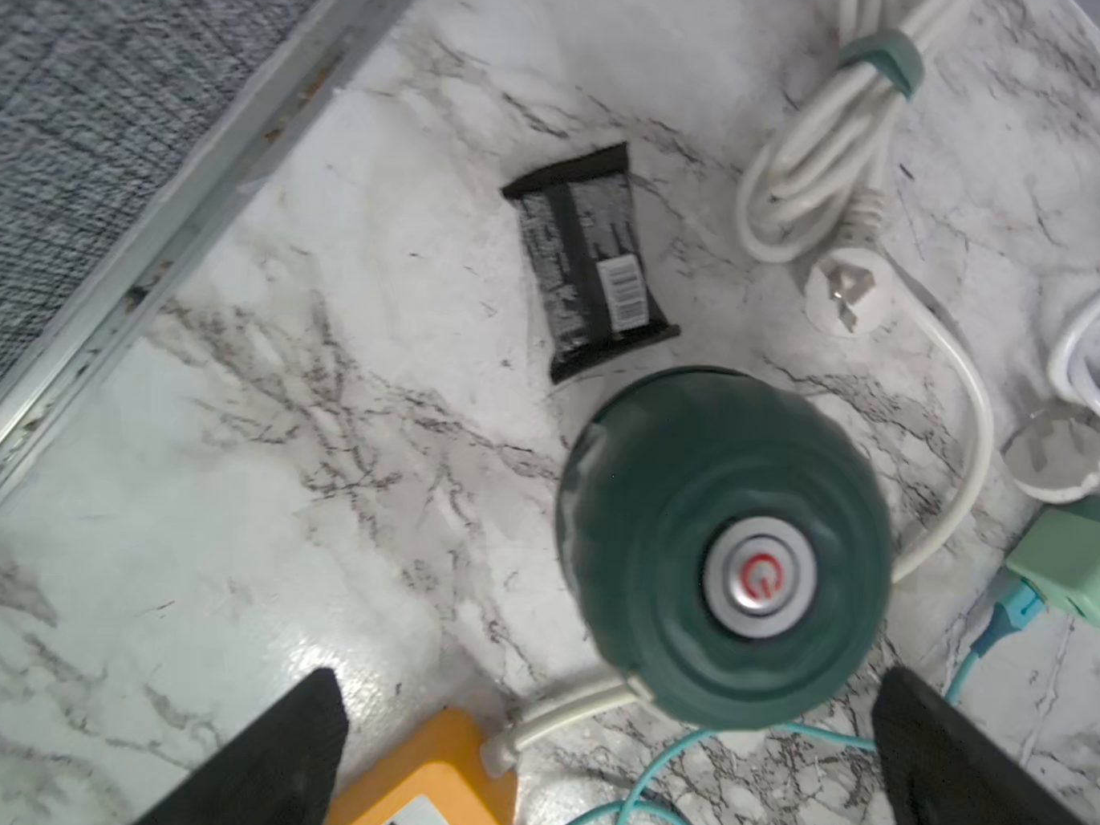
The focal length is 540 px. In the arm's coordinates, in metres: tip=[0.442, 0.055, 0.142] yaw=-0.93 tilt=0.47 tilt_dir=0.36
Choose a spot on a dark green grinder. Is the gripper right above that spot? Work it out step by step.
Dark green grinder: at (724, 550)
Where the gripper would land: (580, 621)
Gap right in the picture ~ 0.031 m
Gap up in the picture ~ 0.016 m
Picture right, in the arm's axes = (cos(yaw), sin(yaw)) = (cos(-0.93), sin(-0.93)) = (0.598, -0.802)
Picture up, in the arm's axes = (-sin(yaw), cos(yaw)) = (0.802, 0.598)
Move = gap right * picture right + gap up * picture up = 0.031 * (0.598, -0.802) + 0.016 * (0.802, 0.598) = (0.031, -0.015) m
New position = tip + move = (0.442, 0.055) + (0.031, -0.015) = (0.473, 0.040) m
Distance to move = sqrt(0.031**2 + (-0.015)**2) = 0.034 m
Lined up (within 0.02 m)? 0.034 >= 0.02, so no
